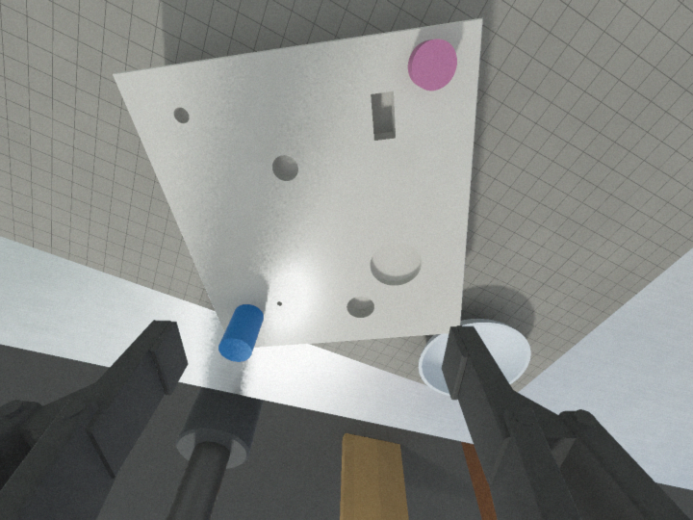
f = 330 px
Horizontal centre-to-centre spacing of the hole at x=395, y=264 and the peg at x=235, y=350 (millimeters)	114 mm
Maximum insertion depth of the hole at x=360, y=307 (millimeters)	10 mm
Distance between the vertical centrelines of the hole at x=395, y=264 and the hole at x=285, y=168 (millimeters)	92 mm
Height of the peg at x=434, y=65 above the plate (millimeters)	14 mm
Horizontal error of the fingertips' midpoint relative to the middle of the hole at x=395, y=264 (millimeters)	52 mm
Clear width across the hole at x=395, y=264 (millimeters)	34 mm
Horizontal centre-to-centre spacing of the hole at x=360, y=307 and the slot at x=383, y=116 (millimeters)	128 mm
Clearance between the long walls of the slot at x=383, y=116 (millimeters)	11 mm
